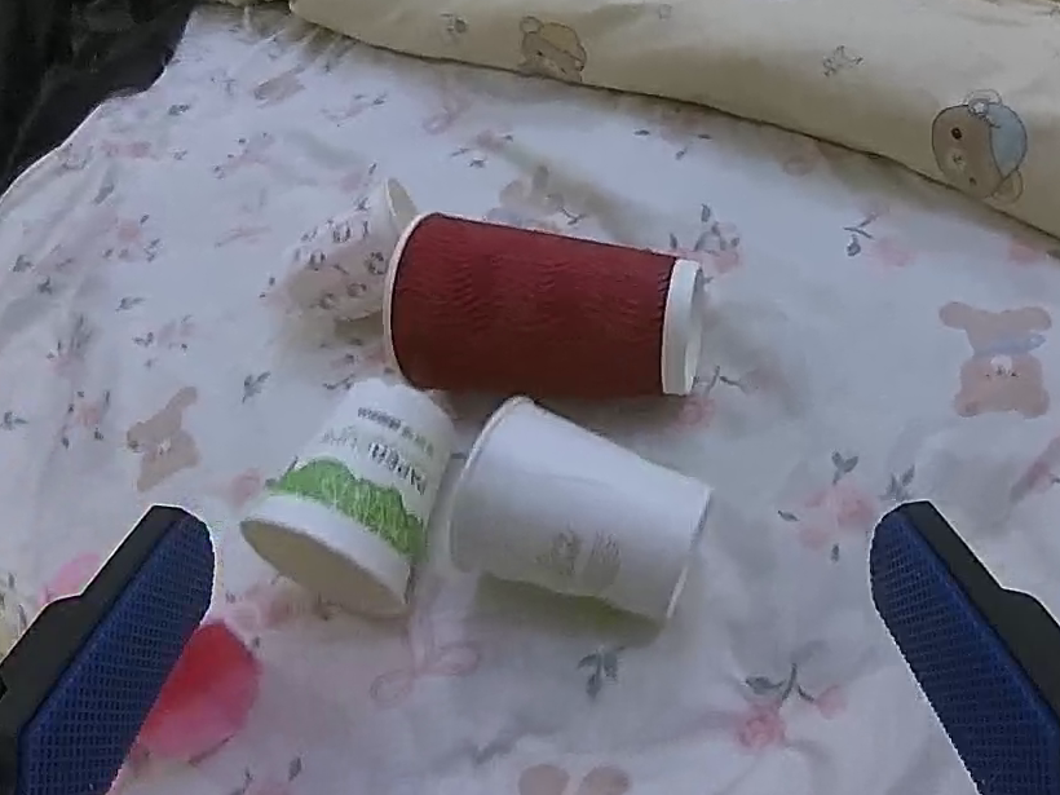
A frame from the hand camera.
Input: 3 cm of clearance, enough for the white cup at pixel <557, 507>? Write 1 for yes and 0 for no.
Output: 0
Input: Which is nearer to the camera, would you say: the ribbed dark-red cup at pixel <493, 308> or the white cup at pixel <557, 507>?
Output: the white cup
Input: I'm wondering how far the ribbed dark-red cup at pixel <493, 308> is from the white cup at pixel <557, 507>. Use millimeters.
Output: 98 mm
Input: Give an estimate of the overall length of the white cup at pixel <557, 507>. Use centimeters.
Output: 8.2 cm
